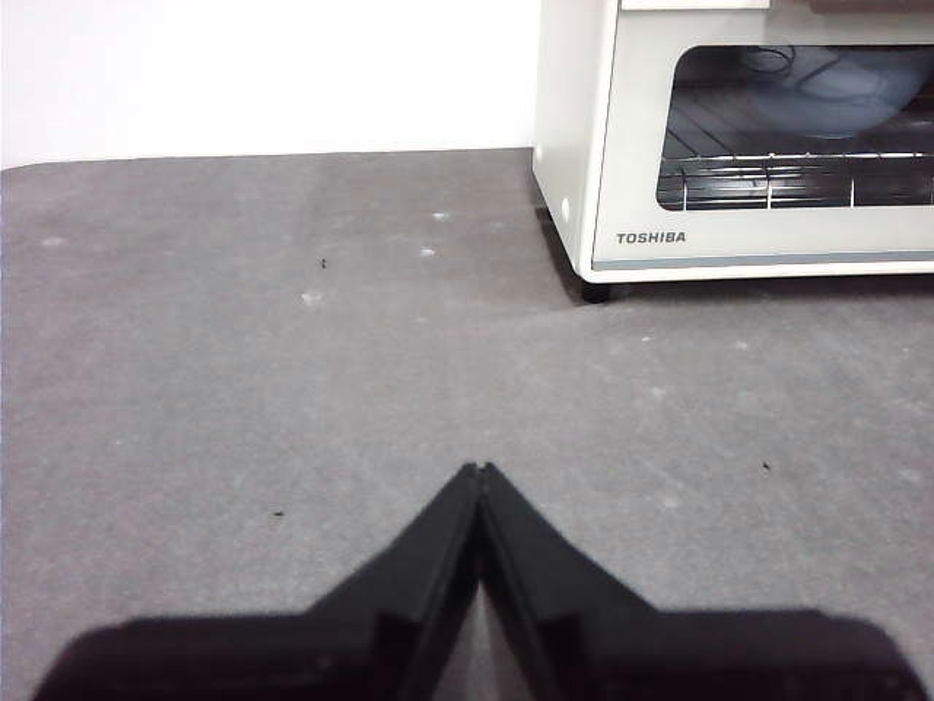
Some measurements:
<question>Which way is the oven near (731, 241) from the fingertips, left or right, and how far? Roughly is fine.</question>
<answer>Right 6 inches.</answer>
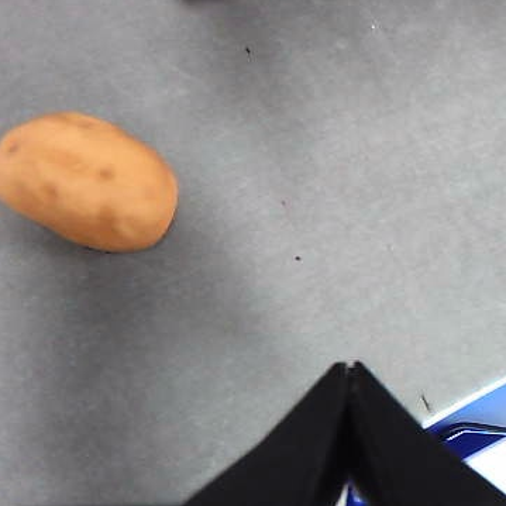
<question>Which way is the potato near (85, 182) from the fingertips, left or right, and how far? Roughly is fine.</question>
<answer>Left 5 inches.</answer>
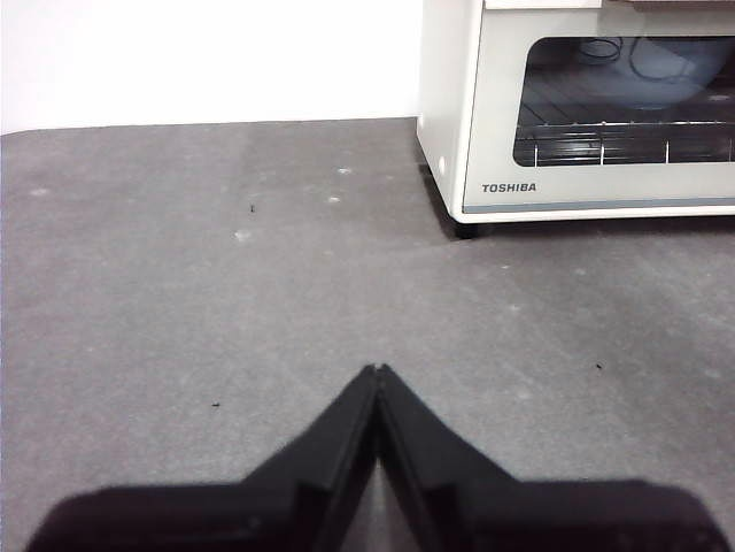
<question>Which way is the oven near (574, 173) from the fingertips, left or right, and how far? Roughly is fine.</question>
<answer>Right 6 inches.</answer>
